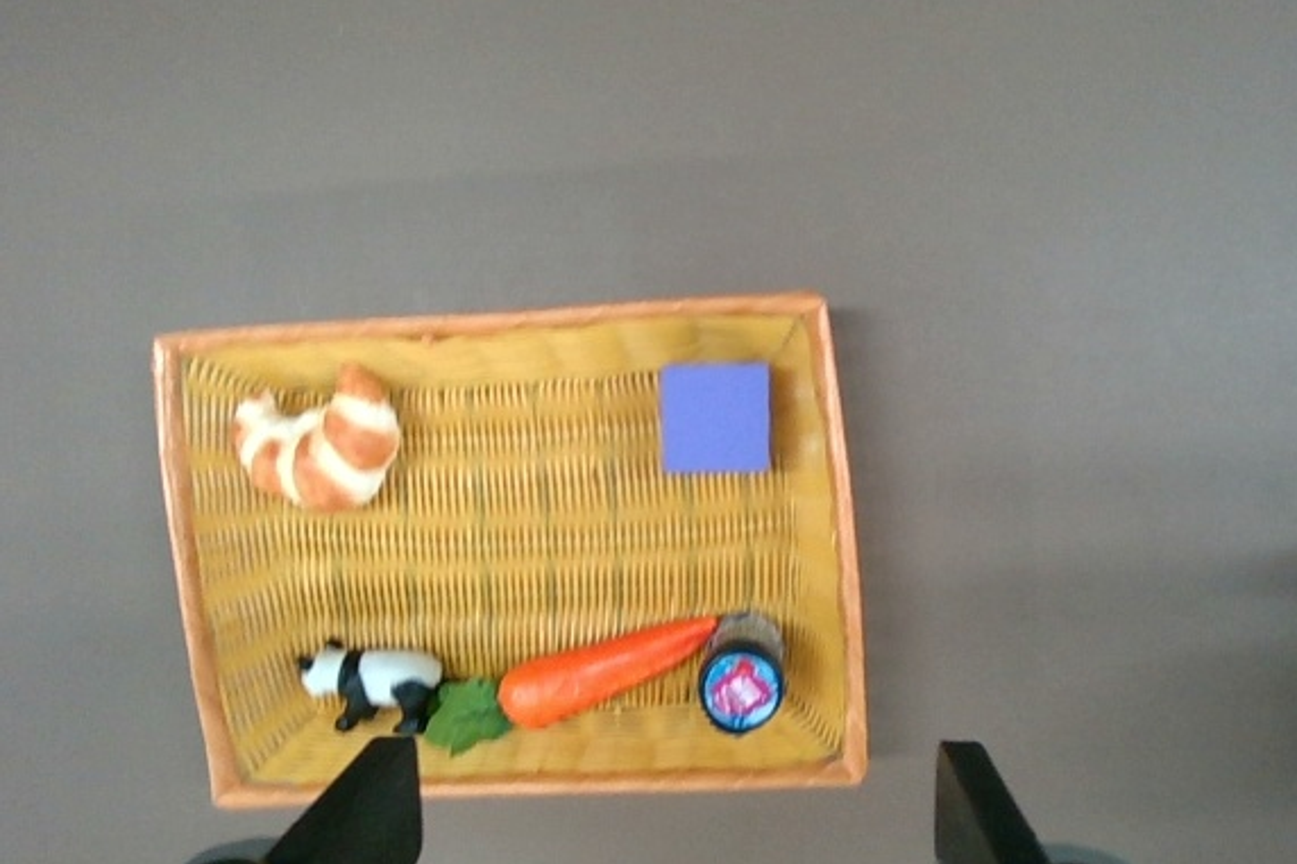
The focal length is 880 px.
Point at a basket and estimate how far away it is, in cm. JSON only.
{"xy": [527, 531], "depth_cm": 56.4}
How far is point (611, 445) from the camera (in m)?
0.56
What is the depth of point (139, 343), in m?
0.57
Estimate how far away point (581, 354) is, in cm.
52.9
